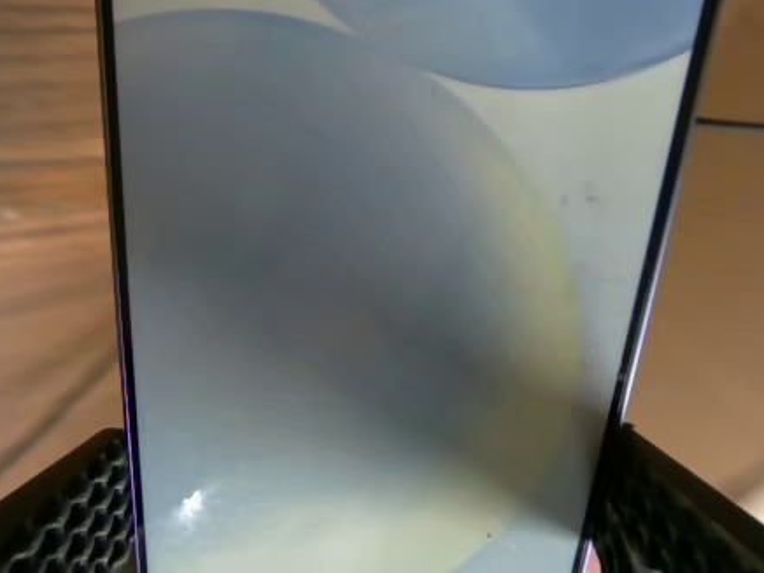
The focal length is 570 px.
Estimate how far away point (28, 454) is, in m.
0.31
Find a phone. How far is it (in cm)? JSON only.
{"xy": [400, 107], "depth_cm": 7.0}
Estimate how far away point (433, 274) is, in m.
0.08
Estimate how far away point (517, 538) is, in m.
0.09
